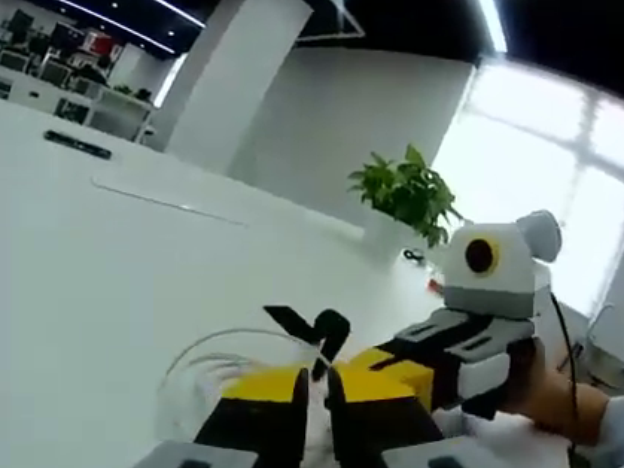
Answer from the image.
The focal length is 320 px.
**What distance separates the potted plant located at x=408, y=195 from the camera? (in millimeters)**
About 874 mm.

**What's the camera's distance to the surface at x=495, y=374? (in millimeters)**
About 133 mm.

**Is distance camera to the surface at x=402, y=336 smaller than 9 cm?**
No.

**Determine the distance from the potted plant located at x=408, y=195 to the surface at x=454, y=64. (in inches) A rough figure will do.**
About 87 in.

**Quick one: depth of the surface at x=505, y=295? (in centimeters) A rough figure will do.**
About 17 cm.

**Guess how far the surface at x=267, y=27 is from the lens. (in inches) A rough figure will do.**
About 95 in.

